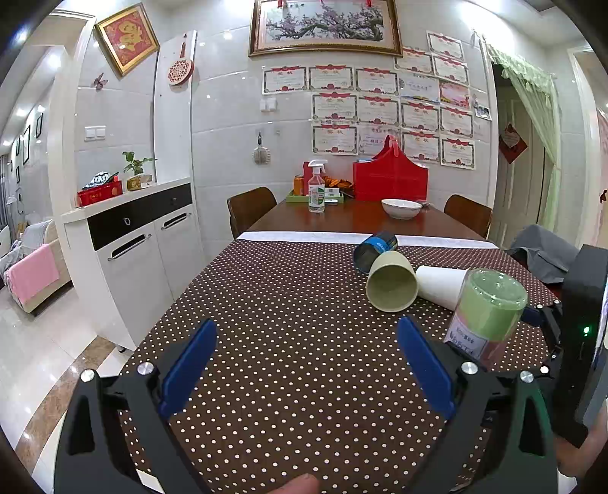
Need to know if pixel (190, 153) is further from the camera than pixel (160, 297). True or false?
true
What is the depth value of pixel (449, 368)? Round it. Tell me briefly.
7cm, roughly.
How far are pixel (160, 297) and pixel (449, 368) from each other? Round it. Tell me briefly.
About 145cm.
Distance of pixel (345, 152) from the lens? Round it. Tell me briefly.
131cm.
